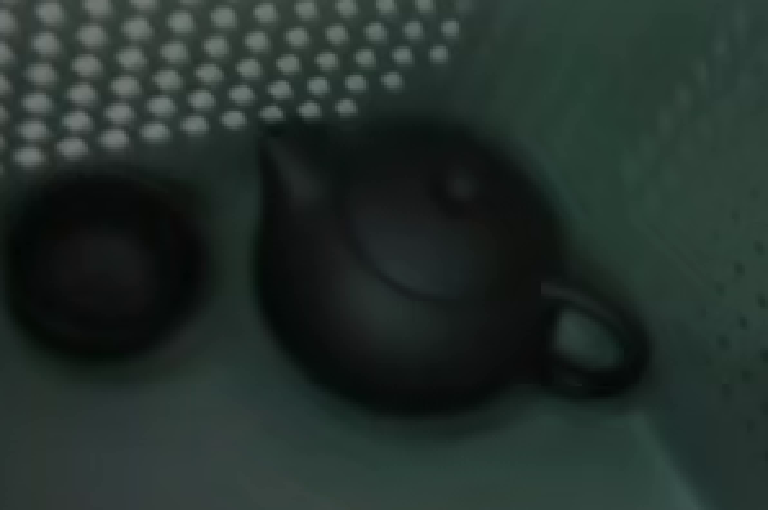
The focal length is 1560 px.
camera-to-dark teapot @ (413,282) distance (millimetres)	372
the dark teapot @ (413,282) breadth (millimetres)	77
